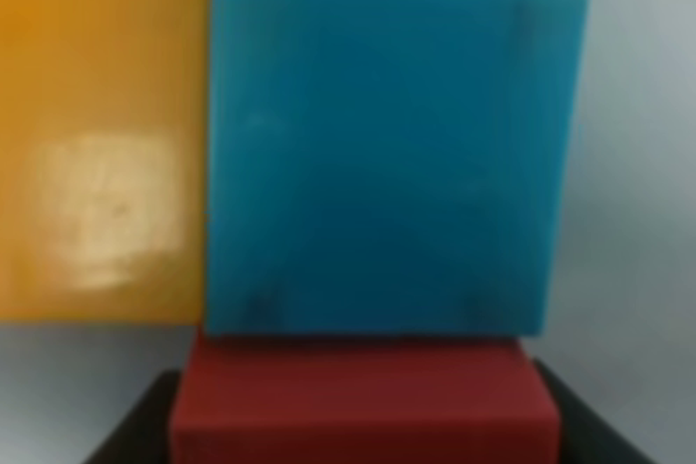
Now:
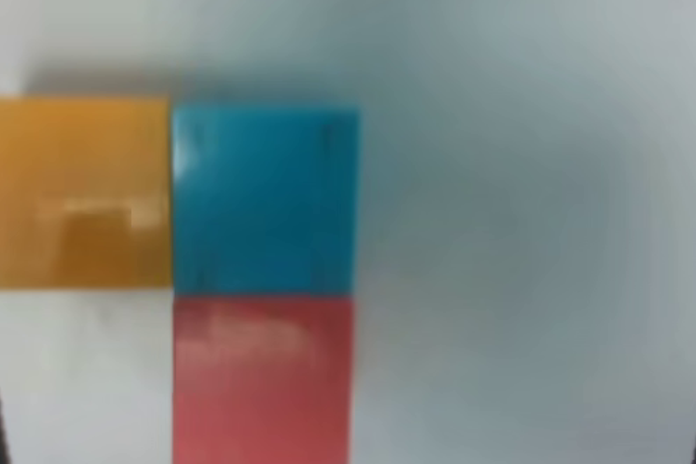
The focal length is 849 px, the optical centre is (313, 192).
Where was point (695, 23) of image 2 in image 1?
out of view
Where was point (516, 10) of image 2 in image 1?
out of view
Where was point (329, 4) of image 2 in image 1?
out of view
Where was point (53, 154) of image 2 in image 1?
out of view
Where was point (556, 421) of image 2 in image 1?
out of view
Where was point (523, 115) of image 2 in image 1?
out of view
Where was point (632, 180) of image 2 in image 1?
out of view
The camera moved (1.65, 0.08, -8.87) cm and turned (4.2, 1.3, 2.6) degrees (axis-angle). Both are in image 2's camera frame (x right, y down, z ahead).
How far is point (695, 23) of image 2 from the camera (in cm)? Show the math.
In image 1: out of view, so can't triangulate
Depth by eye ≈ 22.3 cm
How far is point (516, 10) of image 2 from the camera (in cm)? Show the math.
In image 1: out of view, so can't triangulate
Depth by eye ≈ 21.9 cm
